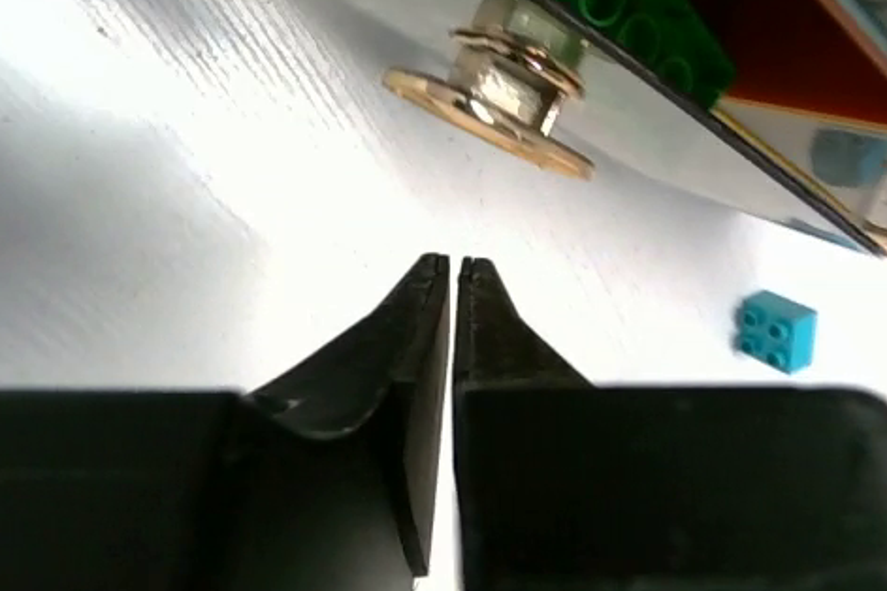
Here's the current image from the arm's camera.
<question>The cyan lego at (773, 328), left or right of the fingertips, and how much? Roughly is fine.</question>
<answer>Right 16 centimetres</answer>
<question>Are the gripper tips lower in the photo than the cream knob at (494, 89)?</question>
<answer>Yes</answer>
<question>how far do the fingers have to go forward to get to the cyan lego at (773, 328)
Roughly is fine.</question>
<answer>~10 centimetres</answer>
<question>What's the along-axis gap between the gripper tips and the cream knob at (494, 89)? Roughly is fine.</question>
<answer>~1 centimetre</answer>
